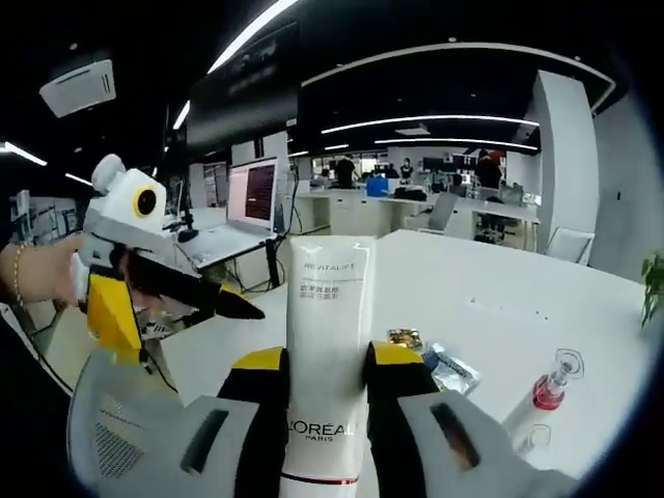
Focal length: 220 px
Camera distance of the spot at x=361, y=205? 2.813 m
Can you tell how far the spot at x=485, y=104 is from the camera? 2.720 m
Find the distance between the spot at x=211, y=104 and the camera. 0.575 m
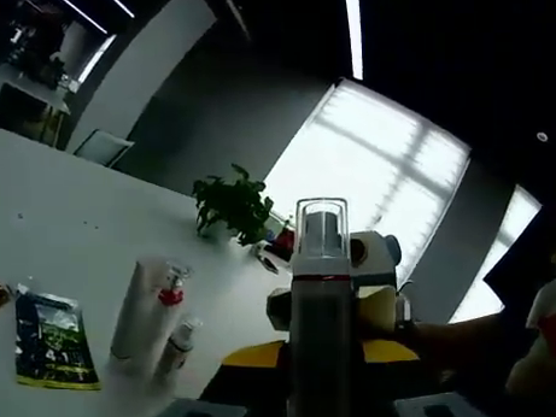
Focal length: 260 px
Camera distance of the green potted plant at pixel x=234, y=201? 1.047 m
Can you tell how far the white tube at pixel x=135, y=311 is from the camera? 0.236 m
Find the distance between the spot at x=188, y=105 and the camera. 3.184 m
